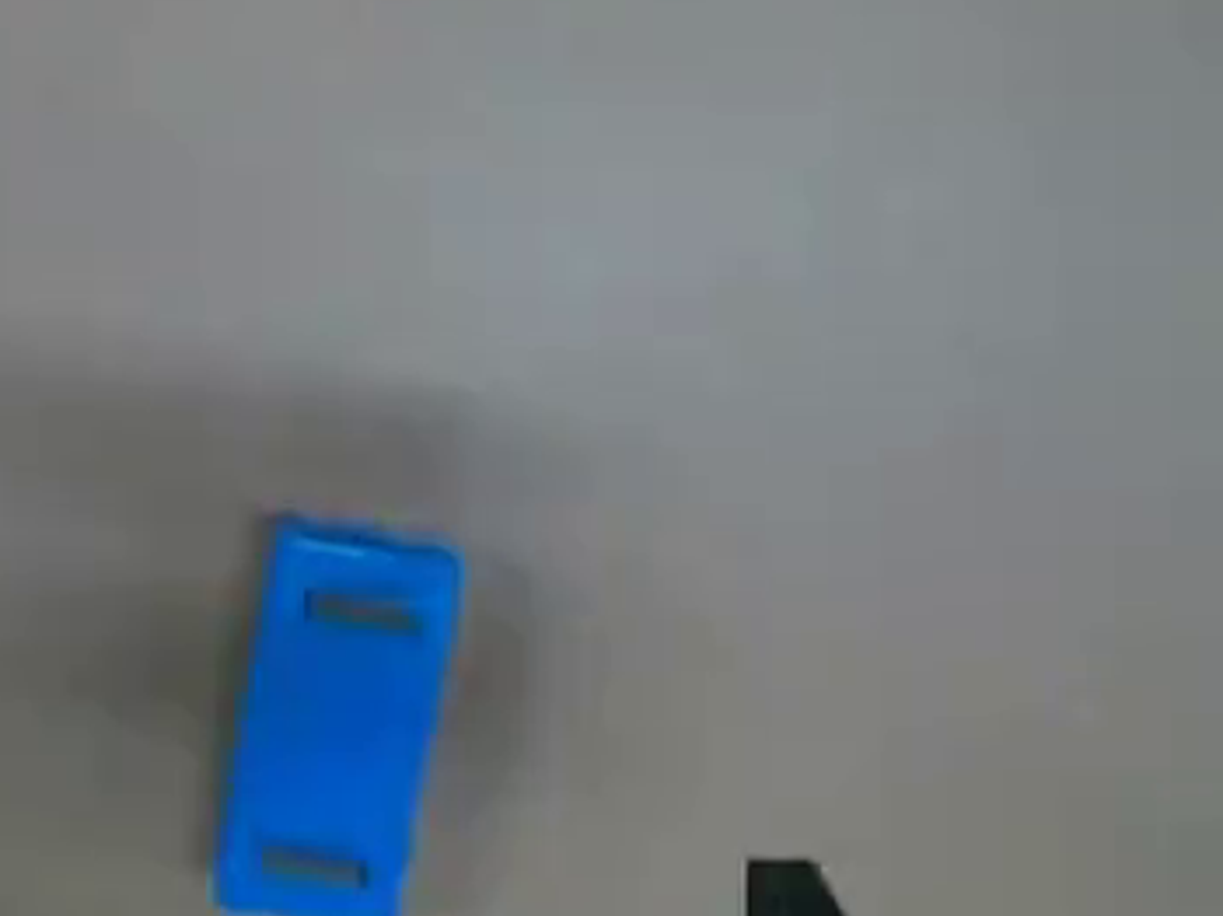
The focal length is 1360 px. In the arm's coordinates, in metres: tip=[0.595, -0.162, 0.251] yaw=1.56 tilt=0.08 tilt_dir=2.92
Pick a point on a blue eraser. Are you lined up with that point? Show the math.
Blue eraser: at (354, 603)
Spot straight below the gripper: (394, 565)
Offset right in the image ≈ -0.011 m
Offset up in the image ≈ -0.010 m
Image right, in the arm's axes = (cos(yaw), sin(yaw)) = (cos(1.56), sin(1.56)) = (0.011, 1.000)
Image up, in the arm's axes = (-sin(yaw), cos(yaw)) = (-1.000, 0.011)
Move = offset right * image right + offset up * image up = -0.011 * (0.011, 1.000) + (-0.010) * (-1.000, 0.011) = (0.010, -0.011) m
Goal = tip + move = (0.595, -0.162) + (0.010, -0.011) = (0.605, -0.173) m
Length of the move = sqrt(0.010^2 + (-0.011)^2) = 0.015 m
Lined up (within 0.02 m)? 0.015 < 0.02, so yes
